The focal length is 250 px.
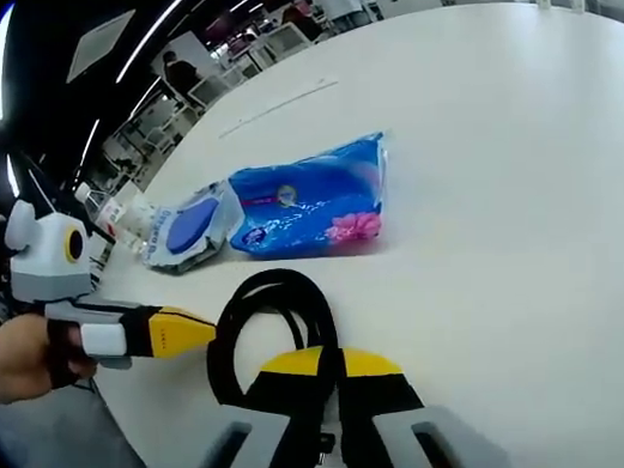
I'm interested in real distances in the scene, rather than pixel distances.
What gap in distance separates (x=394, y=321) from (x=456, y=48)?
0.401 m

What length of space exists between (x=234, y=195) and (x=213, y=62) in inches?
223.66

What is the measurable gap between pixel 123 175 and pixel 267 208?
617.8 centimetres

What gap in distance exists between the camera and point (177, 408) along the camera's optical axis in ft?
0.508

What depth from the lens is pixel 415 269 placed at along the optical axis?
130mm

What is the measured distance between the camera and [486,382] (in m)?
0.078

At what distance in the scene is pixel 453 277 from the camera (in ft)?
0.379

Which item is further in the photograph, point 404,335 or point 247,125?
point 247,125

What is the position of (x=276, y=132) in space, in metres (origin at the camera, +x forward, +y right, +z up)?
(0.348, -0.054, 0.149)

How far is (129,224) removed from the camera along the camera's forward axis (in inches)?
12.80

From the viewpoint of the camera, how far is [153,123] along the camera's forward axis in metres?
4.426

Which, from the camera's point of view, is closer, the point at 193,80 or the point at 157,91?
the point at 193,80

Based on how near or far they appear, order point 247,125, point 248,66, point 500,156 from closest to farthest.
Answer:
point 500,156, point 247,125, point 248,66

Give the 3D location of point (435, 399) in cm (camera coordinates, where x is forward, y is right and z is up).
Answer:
(8.6, 5.5, -7.5)

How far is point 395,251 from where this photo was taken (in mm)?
143

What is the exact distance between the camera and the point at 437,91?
8.46 inches

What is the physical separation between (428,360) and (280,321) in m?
0.094

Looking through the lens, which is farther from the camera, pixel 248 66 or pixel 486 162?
pixel 248 66

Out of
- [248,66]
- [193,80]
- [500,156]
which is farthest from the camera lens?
[248,66]

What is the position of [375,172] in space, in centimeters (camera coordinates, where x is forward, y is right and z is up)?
(15.6, 4.0, 3.9)

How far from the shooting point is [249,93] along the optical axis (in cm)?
68.1

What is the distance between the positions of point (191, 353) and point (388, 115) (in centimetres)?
29.2

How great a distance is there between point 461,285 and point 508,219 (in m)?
0.050
